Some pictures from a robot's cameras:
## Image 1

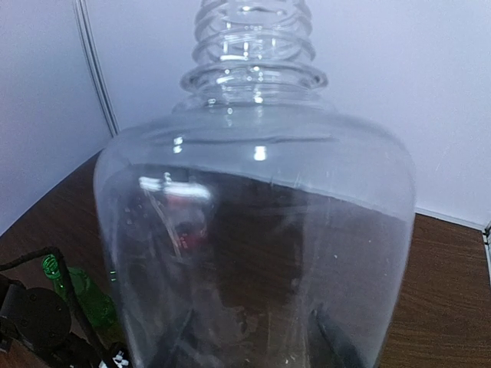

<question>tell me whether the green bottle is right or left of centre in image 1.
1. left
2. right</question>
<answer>1</answer>
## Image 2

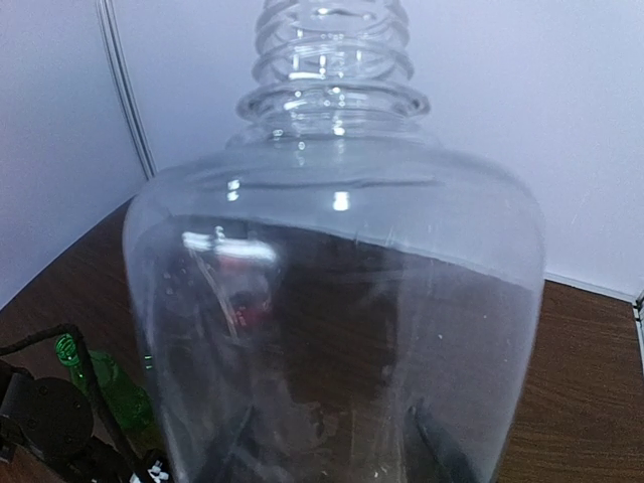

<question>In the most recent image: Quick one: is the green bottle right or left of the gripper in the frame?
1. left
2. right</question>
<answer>1</answer>
